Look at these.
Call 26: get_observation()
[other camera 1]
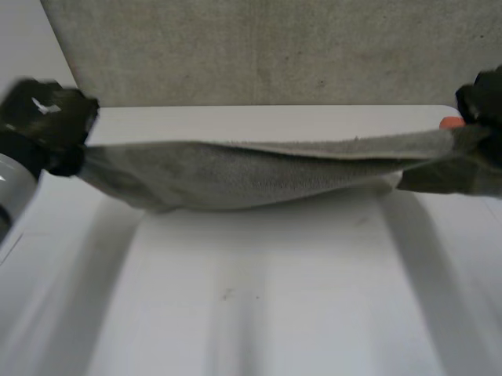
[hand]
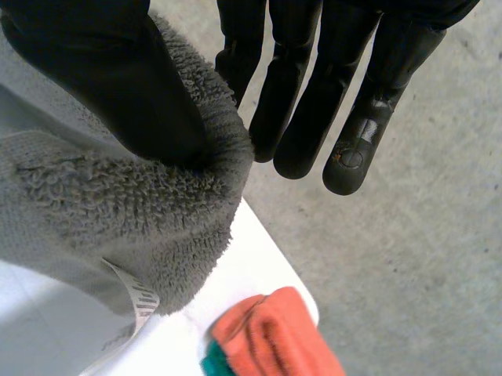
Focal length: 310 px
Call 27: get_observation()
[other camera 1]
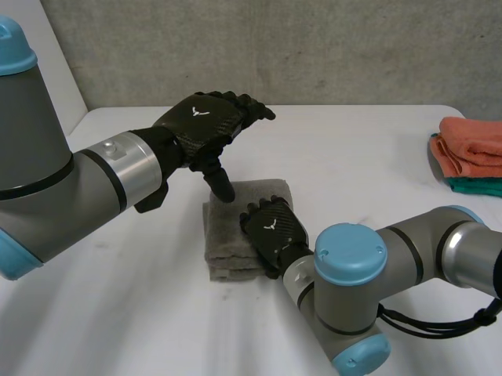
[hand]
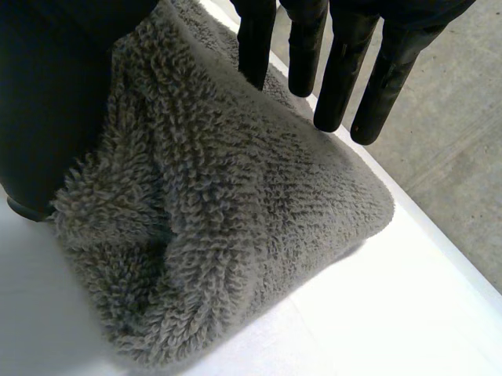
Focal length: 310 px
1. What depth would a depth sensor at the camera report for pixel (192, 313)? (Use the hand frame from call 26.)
About 0.442 m from the camera.
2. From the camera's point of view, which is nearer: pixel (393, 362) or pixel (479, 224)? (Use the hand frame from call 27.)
Pixel (393, 362) is closer to the camera.
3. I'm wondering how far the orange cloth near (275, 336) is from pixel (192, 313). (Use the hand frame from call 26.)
roughly 0.129 m
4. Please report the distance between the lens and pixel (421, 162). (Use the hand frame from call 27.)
It's roughly 0.600 m from the lens.
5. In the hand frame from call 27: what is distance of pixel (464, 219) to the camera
It's roughly 0.551 m from the lens.
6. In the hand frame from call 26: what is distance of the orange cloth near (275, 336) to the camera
The depth is 0.379 m.
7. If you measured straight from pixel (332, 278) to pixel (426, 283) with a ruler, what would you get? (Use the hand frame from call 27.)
Somewhere around 0.159 m.
